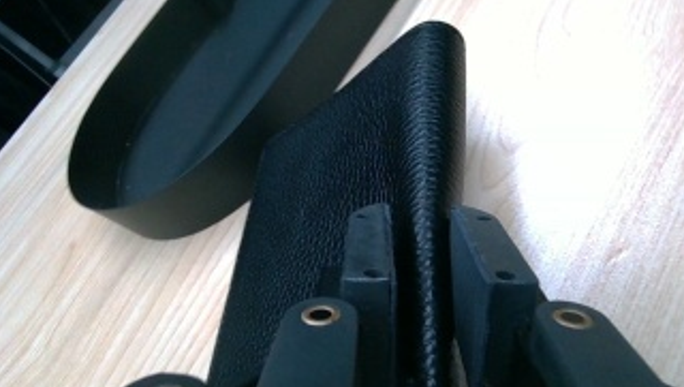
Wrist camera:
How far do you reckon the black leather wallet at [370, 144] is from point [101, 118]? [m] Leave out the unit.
0.213
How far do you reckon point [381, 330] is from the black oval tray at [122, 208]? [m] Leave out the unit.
0.167
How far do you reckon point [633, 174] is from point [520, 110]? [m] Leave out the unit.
0.045
